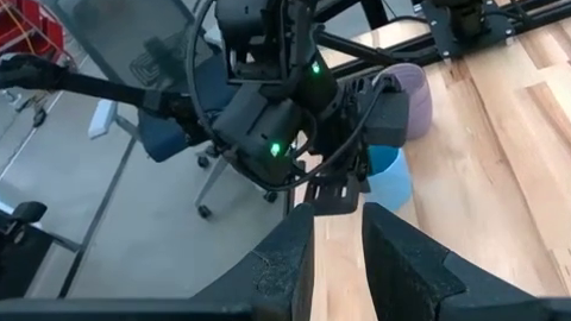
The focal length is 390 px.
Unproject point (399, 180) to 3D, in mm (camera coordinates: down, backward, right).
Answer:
(26, -516, 154)

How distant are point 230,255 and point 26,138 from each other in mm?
3249

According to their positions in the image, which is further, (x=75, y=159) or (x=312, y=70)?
(x=75, y=159)

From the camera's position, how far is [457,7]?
2.126 ft

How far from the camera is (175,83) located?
189.6 cm

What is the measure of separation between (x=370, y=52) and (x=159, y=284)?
1575mm

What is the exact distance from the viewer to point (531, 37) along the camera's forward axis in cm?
63.7

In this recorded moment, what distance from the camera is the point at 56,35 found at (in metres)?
4.240

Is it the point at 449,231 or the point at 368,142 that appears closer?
the point at 368,142

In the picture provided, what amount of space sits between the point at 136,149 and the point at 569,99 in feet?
8.858

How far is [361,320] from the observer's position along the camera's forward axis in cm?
48.7

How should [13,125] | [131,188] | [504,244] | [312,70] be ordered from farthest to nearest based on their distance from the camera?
[13,125] → [131,188] → [504,244] → [312,70]

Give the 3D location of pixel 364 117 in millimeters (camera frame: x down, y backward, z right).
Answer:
(-43, -374, 78)

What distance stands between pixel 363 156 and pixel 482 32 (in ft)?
1.472

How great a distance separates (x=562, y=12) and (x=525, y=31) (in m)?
0.061

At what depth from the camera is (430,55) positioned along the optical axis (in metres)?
0.707

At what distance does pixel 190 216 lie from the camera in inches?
81.08

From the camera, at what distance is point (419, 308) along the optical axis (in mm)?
67

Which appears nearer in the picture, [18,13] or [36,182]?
[36,182]

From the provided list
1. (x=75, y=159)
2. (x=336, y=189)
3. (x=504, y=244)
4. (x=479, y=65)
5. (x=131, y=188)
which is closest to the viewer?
(x=336, y=189)

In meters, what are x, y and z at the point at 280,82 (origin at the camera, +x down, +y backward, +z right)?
(-0.063, -0.310, -0.004)

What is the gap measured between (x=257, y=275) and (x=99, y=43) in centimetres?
190.2

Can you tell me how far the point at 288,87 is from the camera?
312 millimetres
